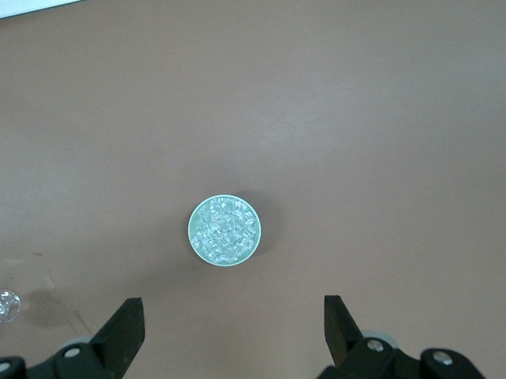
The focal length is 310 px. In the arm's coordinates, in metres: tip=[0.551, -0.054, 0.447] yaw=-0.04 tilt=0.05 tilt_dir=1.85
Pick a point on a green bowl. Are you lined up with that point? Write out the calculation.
Green bowl: at (198, 224)
Going straight down, the gripper lands at: (250, 207)
Error right in the image ≈ -0.099 m
Error up in the image ≈ -0.033 m
Image right, in the arm's axes = (cos(yaw), sin(yaw)) = (cos(-0.04), sin(-0.04)) = (0.999, -0.040)
Image up, in the arm's axes = (-sin(yaw), cos(yaw)) = (0.040, 0.999)
Move = error right × image right + error up × image up = -0.099 × (0.999, -0.040) + (-0.033) × (0.040, 0.999) = (-0.100, -0.029) m
Target = tip + move = (0.551, -0.054) + (-0.100, -0.029) = (0.451, -0.083) m
Length of the move = √((-0.100)² + (-0.029)²) = 0.104 m
Lined up (within 0.02 m)? 0.104 ≥ 0.02, so no
